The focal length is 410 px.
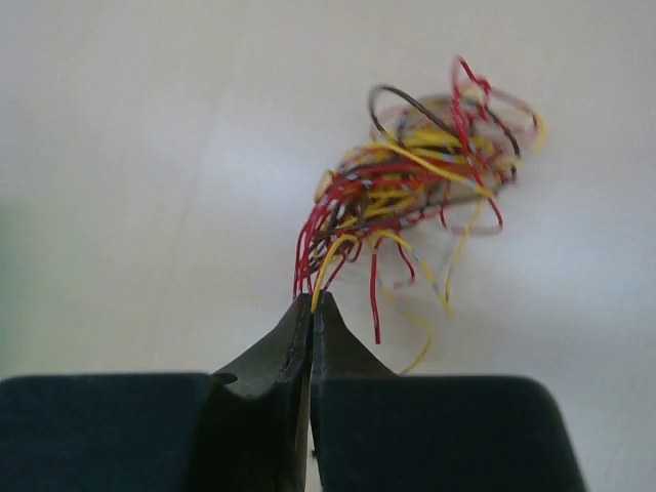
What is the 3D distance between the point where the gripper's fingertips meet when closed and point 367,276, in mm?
49

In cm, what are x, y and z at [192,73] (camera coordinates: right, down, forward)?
(-7.3, -9.3, 21.3)

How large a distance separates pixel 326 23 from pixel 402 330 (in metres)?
0.150

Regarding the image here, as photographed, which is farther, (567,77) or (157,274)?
(157,274)

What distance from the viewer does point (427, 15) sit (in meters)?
0.179

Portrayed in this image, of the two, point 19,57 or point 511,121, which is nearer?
point 511,121

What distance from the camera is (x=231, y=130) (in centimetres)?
20.8

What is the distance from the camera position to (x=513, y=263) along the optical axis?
6.84 inches

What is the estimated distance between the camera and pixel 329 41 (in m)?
0.192

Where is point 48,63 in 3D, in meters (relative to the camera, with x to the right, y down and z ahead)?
(-0.168, -0.111, 0.239)

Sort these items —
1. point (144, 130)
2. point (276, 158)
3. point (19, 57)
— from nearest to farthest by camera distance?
1. point (276, 158)
2. point (144, 130)
3. point (19, 57)

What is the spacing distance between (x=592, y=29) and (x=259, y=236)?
0.170 meters

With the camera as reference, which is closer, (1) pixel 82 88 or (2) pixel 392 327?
(2) pixel 392 327

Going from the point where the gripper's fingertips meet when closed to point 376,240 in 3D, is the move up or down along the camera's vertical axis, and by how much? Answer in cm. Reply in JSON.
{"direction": "up", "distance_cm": 2.3}

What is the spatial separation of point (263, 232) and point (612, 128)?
159 millimetres

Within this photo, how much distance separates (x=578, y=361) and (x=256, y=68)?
7.89 inches

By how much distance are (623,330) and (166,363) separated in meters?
0.222

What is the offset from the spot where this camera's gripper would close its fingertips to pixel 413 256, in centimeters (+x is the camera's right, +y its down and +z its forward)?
(4.3, -1.6, 3.6)

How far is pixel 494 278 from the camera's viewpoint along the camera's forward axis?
0.578ft

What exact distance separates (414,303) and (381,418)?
0.159 m

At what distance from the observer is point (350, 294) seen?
195mm

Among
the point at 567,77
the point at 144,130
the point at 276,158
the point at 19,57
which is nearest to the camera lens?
the point at 567,77

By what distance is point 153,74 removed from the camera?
219 millimetres

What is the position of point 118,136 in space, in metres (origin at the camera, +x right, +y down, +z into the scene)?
(-0.120, -0.064, 0.228)

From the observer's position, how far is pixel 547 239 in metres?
0.170

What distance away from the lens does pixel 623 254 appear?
162 mm

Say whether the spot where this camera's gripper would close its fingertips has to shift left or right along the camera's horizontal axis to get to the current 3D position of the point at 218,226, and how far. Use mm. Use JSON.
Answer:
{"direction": "left", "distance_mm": 53}
